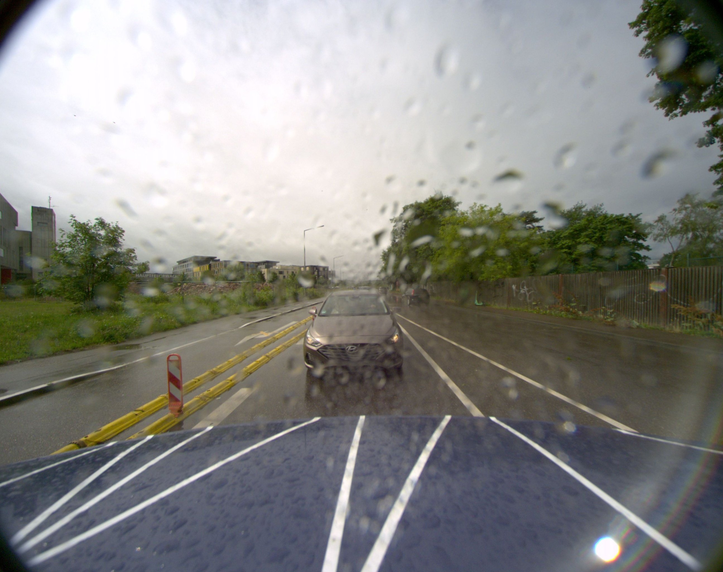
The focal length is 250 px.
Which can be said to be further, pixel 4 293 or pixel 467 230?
pixel 4 293

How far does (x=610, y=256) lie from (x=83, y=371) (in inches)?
2704

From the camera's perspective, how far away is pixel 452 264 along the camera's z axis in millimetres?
18965

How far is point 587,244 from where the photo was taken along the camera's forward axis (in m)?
49.9

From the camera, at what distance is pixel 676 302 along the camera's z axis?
26.9 ft

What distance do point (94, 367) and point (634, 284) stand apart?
1650cm

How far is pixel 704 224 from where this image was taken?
4811 centimetres

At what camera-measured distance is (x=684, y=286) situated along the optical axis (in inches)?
316

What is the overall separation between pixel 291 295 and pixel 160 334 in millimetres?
17614

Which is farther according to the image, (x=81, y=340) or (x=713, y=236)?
(x=713, y=236)

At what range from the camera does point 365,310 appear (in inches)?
240

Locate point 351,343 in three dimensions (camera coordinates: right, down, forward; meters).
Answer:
(-0.18, 0.90, 4.15)

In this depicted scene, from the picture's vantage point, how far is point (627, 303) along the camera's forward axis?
9.63 metres

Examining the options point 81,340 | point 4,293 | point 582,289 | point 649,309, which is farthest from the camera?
point 4,293

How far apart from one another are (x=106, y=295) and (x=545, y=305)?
74.6 ft

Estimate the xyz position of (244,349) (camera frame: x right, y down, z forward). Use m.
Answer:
(-3.32, 1.69, 7.14)

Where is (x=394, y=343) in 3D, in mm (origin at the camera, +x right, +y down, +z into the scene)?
(555, 964, 4507)

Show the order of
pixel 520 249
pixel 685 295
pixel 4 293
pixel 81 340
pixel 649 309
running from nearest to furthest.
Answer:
pixel 81 340 < pixel 685 295 < pixel 649 309 < pixel 520 249 < pixel 4 293

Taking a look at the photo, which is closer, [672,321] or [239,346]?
[239,346]

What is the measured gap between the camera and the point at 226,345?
778 centimetres

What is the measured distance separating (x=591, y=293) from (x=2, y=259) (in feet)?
336

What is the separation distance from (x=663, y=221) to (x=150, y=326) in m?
84.9

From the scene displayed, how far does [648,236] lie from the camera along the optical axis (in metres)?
54.5
